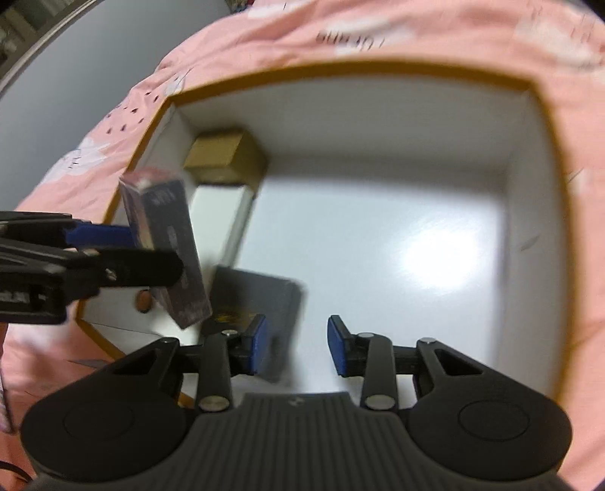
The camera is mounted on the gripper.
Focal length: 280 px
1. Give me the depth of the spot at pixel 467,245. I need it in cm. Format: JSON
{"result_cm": 19.1}
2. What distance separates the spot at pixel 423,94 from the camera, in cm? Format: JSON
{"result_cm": 15.0}
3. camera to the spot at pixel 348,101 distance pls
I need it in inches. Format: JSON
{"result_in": 7.0}
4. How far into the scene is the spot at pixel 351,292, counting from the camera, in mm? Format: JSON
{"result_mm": 212}
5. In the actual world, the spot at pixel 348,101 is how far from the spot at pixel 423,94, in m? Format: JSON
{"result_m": 0.054}
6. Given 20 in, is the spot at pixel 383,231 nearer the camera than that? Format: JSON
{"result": true}
